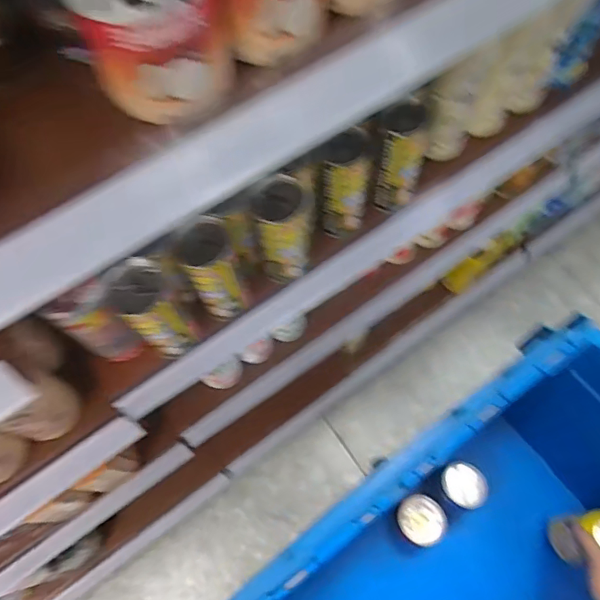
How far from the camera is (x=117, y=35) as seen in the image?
228mm

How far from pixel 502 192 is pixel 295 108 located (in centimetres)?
73.2

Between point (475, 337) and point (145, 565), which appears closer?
point (145, 565)

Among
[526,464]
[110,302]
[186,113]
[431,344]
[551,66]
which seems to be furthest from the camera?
[431,344]

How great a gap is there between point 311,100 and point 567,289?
121.4cm

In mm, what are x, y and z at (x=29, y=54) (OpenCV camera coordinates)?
(-157, -142, 288)

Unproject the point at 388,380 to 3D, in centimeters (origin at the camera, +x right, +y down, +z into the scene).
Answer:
(22.1, 20.1, 124.7)

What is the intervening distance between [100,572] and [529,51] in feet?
3.985

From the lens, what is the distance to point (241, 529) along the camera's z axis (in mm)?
1121

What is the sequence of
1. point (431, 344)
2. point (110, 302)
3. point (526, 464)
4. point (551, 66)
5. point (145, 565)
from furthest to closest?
point (431, 344) > point (145, 565) > point (526, 464) > point (551, 66) > point (110, 302)

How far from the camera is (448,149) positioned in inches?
24.45

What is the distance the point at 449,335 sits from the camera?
1275 mm

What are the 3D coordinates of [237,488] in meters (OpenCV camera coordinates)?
(-0.145, 0.436, 1.154)

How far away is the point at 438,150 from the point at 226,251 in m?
0.321

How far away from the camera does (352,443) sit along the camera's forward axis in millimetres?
1236

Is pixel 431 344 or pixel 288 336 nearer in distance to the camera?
pixel 288 336

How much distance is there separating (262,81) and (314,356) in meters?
0.724

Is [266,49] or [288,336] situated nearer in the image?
[266,49]

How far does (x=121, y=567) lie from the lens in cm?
108.8

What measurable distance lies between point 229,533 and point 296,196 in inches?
36.38

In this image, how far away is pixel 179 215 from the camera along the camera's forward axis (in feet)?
0.998

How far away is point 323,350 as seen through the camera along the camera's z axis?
39.16 inches

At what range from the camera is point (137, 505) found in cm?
107.8
